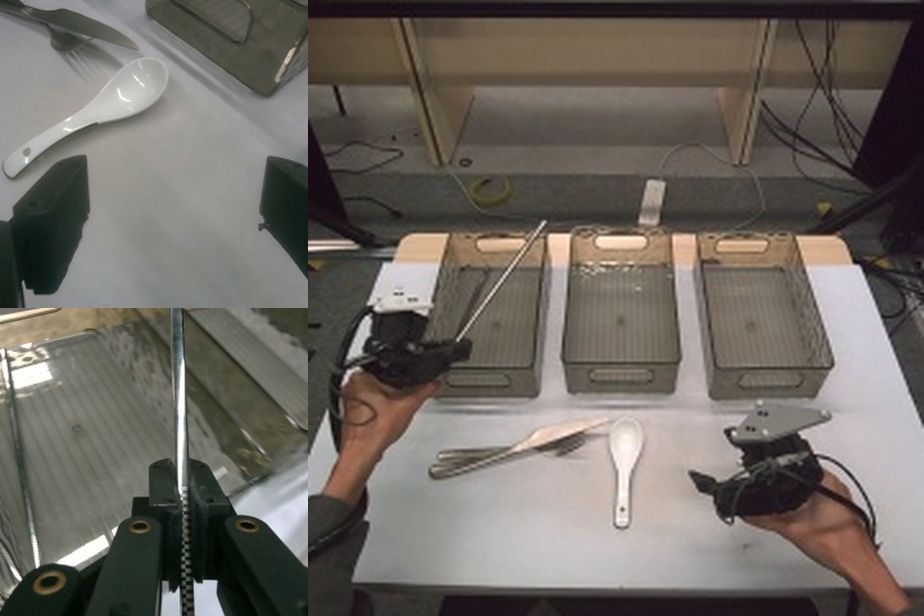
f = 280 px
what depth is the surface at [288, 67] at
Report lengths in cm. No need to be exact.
20 centimeters

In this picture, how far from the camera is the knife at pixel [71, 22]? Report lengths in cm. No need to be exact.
24 centimeters

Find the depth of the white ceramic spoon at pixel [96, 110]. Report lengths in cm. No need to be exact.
20 centimeters

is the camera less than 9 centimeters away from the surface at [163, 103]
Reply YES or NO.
NO

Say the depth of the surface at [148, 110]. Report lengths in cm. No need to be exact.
22 centimeters

